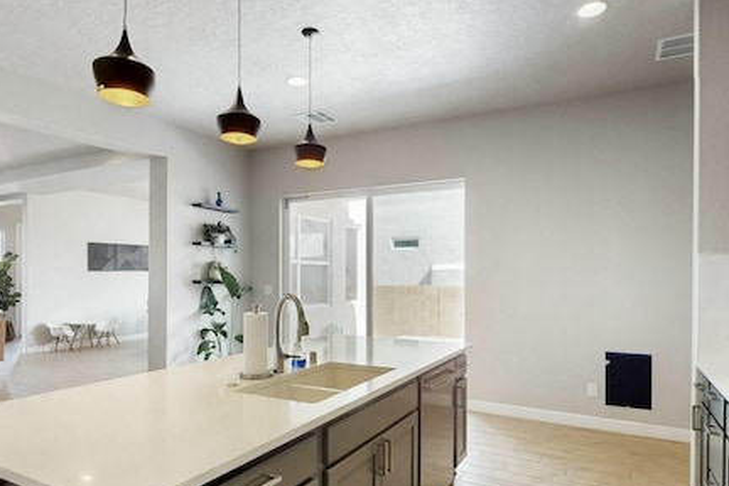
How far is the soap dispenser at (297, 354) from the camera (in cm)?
245.1
